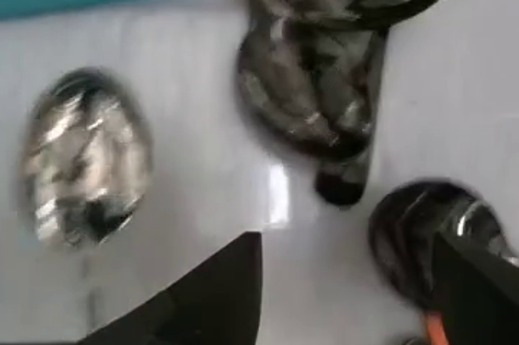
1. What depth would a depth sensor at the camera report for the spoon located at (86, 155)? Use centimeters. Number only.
14.1
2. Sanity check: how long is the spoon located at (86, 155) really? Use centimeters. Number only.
5.4
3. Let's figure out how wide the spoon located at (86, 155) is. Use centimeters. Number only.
3.6
